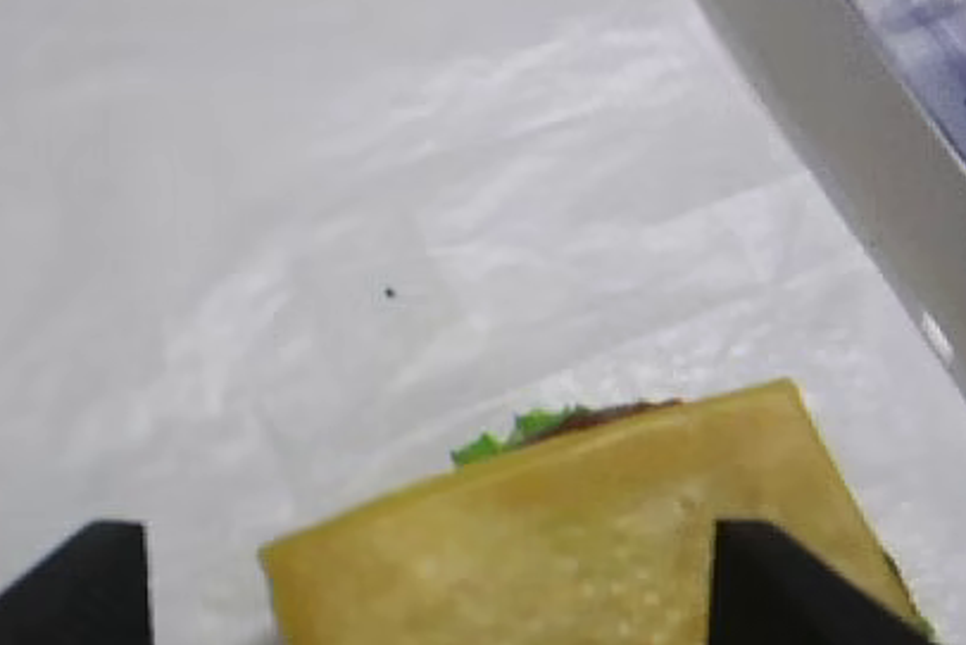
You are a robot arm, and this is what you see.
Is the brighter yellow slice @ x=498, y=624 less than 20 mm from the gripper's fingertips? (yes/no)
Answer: no
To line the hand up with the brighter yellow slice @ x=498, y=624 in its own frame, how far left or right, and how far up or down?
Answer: 9 mm to the right; 25 mm down
